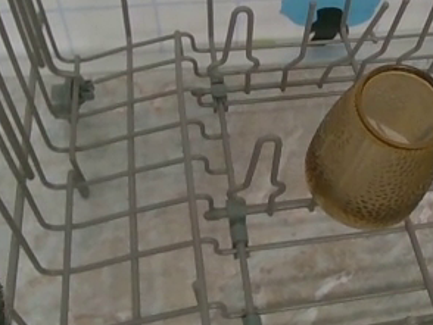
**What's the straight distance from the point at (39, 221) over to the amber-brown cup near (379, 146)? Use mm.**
244 millimetres

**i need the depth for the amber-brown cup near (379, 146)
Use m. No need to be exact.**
0.27 metres

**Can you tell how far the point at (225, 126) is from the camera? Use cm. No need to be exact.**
44 centimetres

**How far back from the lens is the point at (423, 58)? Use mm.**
489 millimetres

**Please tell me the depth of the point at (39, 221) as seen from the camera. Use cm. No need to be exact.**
41 centimetres

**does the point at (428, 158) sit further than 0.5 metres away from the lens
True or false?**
false

